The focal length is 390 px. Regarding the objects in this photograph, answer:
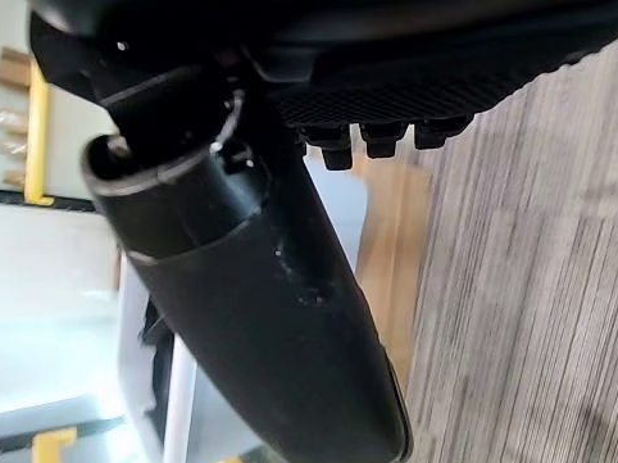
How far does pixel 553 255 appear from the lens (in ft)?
1.821

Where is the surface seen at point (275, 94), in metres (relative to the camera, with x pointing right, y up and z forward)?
(-0.006, 0.023, 0.068)

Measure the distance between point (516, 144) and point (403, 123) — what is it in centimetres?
63.2

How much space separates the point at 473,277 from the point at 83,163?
2.232 ft

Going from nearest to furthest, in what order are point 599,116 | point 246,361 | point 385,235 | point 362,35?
point 362,35 → point 246,361 → point 599,116 → point 385,235

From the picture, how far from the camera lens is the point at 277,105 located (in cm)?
7.1

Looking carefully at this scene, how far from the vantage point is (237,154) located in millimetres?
62

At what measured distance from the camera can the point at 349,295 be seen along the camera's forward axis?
7.9cm

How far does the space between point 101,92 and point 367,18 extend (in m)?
0.039

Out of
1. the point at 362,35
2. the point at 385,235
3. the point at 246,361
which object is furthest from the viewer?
the point at 385,235

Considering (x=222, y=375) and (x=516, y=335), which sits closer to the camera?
(x=222, y=375)

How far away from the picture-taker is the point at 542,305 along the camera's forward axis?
0.559 metres

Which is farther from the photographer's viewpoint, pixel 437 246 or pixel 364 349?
pixel 437 246

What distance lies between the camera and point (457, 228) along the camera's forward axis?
0.697 metres

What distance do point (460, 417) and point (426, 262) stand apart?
0.288 meters

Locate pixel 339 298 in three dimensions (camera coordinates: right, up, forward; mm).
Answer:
(6, -13, 76)

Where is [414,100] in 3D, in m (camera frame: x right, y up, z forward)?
(0.019, 0.023, 0.070)

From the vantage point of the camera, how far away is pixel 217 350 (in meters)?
0.076

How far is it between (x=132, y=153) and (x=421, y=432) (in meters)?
0.792

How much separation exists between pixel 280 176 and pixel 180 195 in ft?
0.053

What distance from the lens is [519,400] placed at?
0.569m

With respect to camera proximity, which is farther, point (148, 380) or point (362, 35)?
point (148, 380)

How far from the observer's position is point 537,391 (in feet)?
1.798
